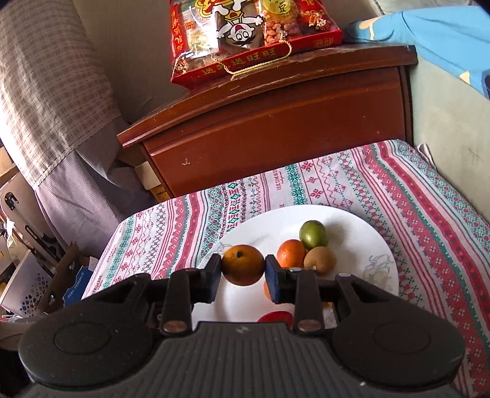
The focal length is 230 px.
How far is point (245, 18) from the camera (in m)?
0.351
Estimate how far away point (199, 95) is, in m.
0.284
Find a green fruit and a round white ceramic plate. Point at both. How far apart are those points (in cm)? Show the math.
Green fruit: at (312, 232), depth ≈ 21.2 cm
Round white ceramic plate: at (363, 254), depth ≈ 19.2 cm
Offset in the image plane ≈ 5.2 cm
Depth offset = 21.2 - 19.2 = 2.0 cm
Total distance = √(offset in the image plane² + depth offset²) = √(5.2² + 2.0²) = 5.6 cm
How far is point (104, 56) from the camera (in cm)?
57.4
